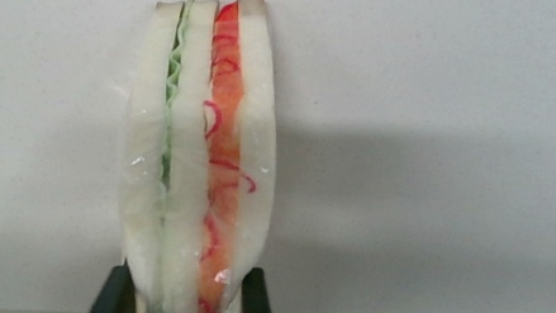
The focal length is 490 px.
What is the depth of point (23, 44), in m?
0.21
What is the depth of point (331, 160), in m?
0.22
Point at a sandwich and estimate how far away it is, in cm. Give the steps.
Pixel: (199, 153)
Edge pixels: (119, 213), (271, 213)
Size in pixels = 271 - 119 = 152 px
Physical size: about 4.7 cm
Depth = focal length * physical size / size in pixels = 490 * 4.7 / 152 = 15.2 cm
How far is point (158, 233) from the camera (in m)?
0.15
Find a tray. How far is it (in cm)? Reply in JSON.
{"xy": [451, 13], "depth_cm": 21.0}
